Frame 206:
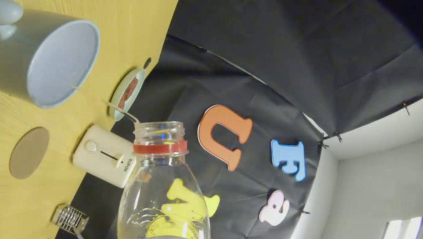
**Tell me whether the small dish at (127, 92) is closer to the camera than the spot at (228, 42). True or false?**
true

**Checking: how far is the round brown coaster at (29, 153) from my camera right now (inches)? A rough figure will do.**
8 in

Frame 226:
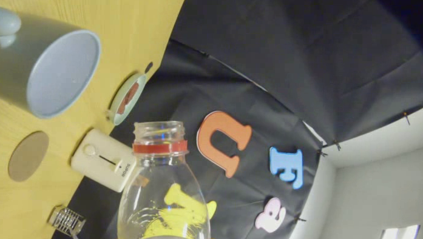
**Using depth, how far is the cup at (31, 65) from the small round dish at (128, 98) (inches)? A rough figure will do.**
21 in

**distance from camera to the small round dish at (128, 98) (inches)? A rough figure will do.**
23 in

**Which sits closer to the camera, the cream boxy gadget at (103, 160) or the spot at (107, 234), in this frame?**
the cream boxy gadget at (103, 160)

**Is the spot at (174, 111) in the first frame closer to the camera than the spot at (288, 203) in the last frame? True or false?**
true

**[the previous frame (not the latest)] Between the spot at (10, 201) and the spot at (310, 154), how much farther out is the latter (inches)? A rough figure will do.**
49 in

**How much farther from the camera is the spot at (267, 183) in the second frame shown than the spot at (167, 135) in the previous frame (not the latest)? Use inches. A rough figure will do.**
41 in

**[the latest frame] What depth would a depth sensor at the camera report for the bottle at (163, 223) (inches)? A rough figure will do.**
3 in

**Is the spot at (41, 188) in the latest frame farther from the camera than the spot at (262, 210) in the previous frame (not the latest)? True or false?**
false

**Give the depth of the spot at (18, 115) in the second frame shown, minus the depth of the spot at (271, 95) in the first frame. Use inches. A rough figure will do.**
-44 in

